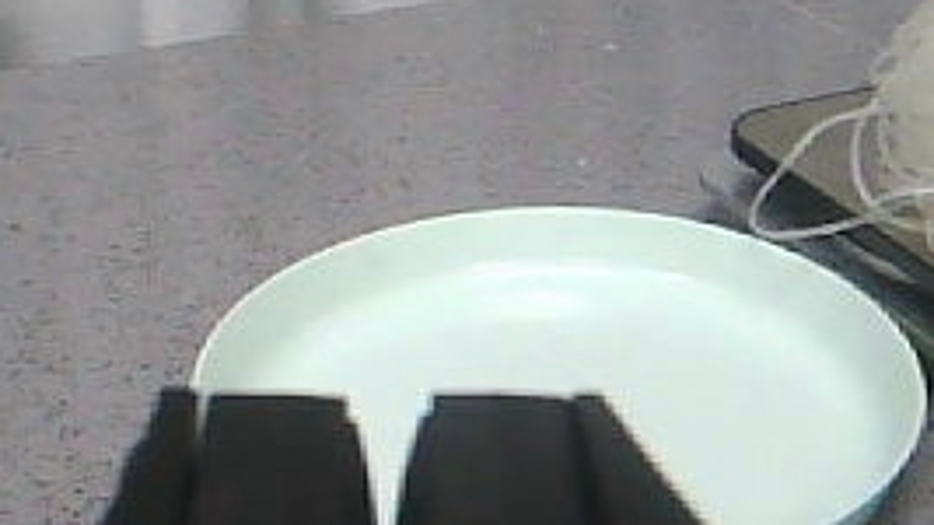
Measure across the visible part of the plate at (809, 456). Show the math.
Physical span ≈ 18.3 cm
Edge pixels: (190, 379), (928, 406)
Span in pixels = √((928 − 190)² + (406 − 379)²) = 738 px
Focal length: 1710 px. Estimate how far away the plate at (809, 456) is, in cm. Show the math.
Distance from the camera = focal length × physical span ÷ span in pixels = 1710 × 18.3 ÷ 738 = 42.4 cm
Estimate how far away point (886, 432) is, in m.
0.415
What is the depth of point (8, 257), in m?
0.566
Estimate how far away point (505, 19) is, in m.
0.769
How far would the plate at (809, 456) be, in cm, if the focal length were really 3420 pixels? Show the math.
Distance from the camera = focal length × physical span ÷ span in pixels = 3420 × 18.3 ÷ 738 = 84.8 cm
